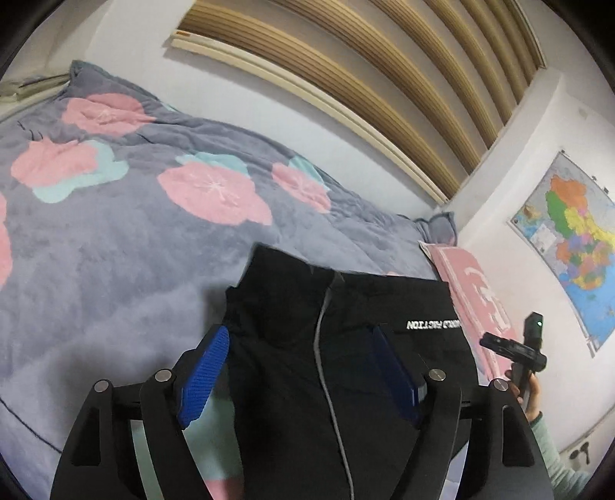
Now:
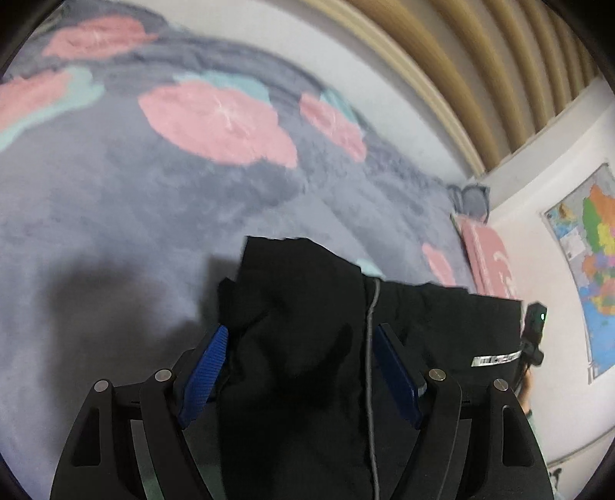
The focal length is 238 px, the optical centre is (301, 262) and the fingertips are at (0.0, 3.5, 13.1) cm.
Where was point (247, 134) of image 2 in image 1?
[235, 203]
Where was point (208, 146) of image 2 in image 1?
[211, 213]
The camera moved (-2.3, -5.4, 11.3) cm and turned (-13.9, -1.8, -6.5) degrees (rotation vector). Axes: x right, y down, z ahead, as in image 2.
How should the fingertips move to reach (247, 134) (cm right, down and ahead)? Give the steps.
In image 1: (235, 203)
Lens distortion: too large to triangulate
Estimated depth ≈ 26.8 cm
Right of the camera ≈ -7.0 cm
Down from the camera ≈ -16.4 cm
Offset = (right, down, depth) - fingertips = (-7.0, -16.4, 26.8) - (0.0, 3.5, 13.1) = (-7.0, -19.9, 13.7) cm
Between the fingers? no
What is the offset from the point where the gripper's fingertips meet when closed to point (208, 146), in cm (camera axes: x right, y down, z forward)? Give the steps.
In image 1: (211, 213)
Lens distortion: too large to triangulate
Estimated depth ≈ 21.7 cm
Right of the camera ≈ -9.9 cm
Down from the camera ≈ -12.3 cm
Offset = (right, down, depth) - fingertips = (-9.9, -12.3, 21.7) - (0.0, 3.5, 13.1) = (-9.9, -15.8, 8.6) cm
Between the fingers? no
